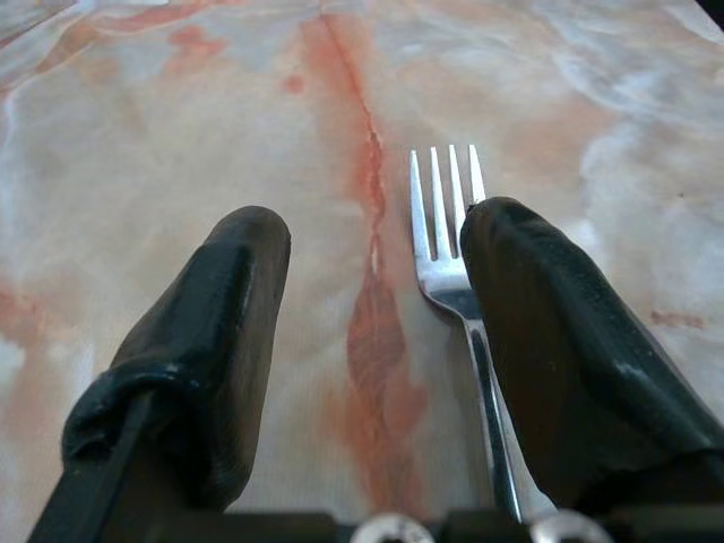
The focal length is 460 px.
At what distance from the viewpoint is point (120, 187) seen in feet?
0.57

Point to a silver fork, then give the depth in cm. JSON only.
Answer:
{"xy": [442, 239], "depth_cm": 13.9}

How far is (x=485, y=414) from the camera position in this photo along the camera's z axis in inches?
4.23

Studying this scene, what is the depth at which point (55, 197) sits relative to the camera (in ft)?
0.57

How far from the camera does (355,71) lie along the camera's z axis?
0.20 m

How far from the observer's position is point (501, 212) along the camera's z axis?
9.5cm

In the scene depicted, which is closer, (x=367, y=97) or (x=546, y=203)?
(x=546, y=203)

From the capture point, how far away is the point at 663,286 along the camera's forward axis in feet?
0.41

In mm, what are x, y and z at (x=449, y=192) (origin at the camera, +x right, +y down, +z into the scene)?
(30, -25, 152)

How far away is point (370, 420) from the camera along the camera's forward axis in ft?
0.36

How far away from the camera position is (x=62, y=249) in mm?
157

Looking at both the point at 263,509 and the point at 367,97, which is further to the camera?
the point at 367,97

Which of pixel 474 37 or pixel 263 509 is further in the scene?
pixel 474 37

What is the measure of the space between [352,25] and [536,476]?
22.0 centimetres

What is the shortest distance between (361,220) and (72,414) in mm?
102

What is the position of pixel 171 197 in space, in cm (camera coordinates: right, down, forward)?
(-6.8, -2.5, 16.7)

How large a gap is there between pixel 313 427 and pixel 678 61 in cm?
20.2

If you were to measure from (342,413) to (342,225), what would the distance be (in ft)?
0.20
